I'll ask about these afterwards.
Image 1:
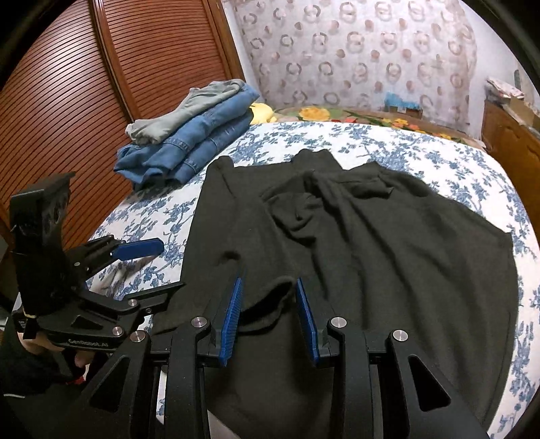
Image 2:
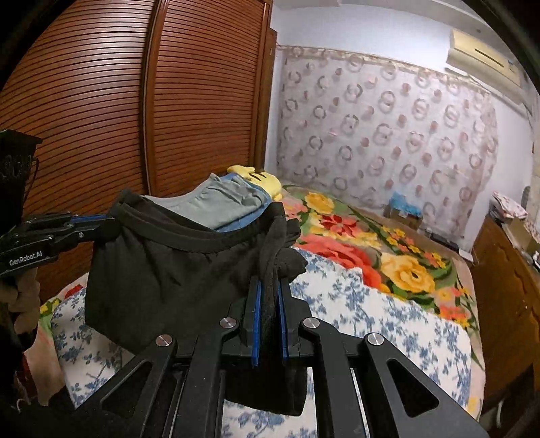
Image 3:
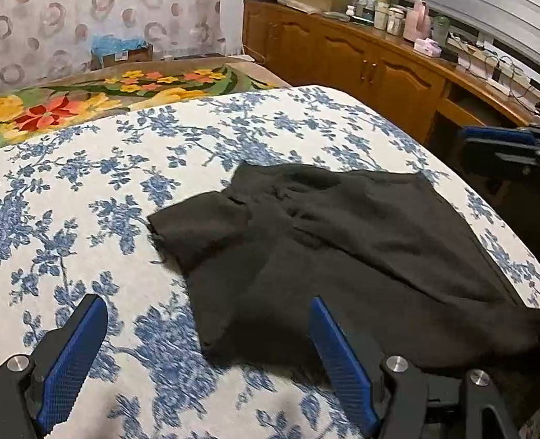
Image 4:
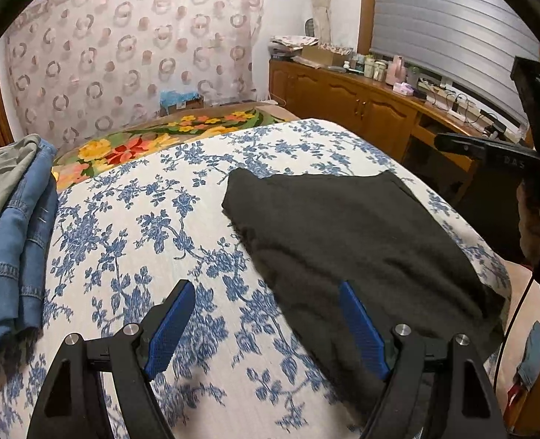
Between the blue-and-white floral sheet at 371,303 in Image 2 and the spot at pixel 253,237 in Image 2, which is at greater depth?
the blue-and-white floral sheet at 371,303 in Image 2
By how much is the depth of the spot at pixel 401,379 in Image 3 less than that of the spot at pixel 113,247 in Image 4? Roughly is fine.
11 centimetres
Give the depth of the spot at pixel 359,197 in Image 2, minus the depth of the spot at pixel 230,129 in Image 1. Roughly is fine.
152 centimetres
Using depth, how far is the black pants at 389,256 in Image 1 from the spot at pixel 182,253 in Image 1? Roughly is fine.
18 centimetres
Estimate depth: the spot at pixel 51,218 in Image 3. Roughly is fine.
19 centimetres
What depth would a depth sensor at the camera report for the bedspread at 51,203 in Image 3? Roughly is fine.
20 centimetres
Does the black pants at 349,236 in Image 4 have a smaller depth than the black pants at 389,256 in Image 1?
nope
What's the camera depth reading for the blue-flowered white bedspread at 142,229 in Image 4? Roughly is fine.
20 centimetres
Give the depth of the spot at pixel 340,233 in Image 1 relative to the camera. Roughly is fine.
16 centimetres
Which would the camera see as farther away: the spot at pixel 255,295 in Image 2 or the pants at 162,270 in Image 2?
the pants at 162,270 in Image 2
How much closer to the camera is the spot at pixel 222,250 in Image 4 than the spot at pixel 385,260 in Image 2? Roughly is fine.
67 centimetres
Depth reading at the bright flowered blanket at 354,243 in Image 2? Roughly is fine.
96 centimetres
